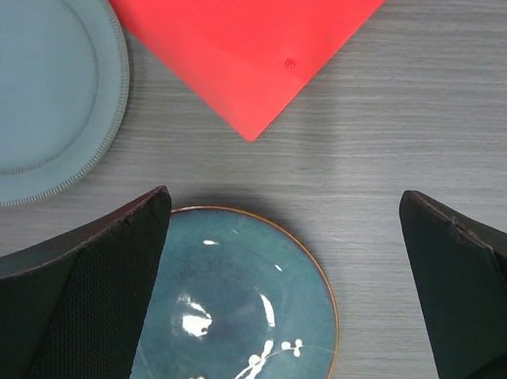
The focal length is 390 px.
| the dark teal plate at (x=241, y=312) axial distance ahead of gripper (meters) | 0.025 |
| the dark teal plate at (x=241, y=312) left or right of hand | left |
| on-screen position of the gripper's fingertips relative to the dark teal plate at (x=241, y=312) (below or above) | above |
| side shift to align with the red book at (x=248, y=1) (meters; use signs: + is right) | -0.036 |
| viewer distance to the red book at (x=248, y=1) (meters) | 0.319 |
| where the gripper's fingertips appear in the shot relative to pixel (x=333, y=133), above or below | below |
